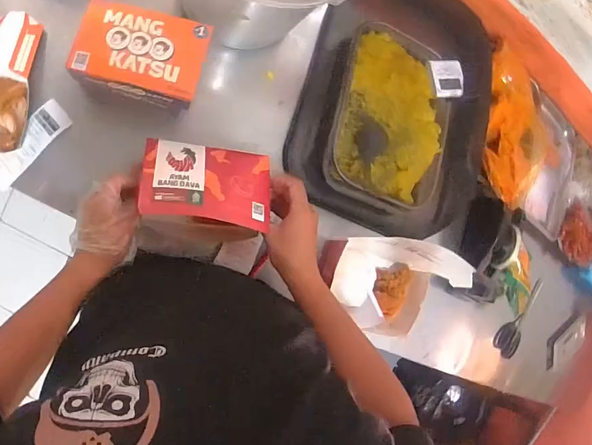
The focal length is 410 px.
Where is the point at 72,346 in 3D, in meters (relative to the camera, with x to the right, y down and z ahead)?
(-0.238, 0.145, 0.394)

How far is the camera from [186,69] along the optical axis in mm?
487

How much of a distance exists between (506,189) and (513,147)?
0.107 metres

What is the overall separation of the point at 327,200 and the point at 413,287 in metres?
0.226

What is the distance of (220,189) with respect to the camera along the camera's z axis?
0.521m

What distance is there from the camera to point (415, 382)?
1.506m

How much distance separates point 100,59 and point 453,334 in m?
0.823

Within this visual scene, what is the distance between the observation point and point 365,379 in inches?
18.31

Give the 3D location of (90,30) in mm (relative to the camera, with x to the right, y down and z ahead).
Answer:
(-254, -249, 439)

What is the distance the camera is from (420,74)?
2.259 feet

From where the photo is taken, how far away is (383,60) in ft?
2.215

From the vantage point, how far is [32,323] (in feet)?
1.274

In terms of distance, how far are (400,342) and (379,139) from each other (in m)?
0.380

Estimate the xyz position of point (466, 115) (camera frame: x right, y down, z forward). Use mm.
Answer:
(333, -188, 716)

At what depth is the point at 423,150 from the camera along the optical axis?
27.25 inches

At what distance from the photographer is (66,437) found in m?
0.189

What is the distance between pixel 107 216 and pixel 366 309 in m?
0.451
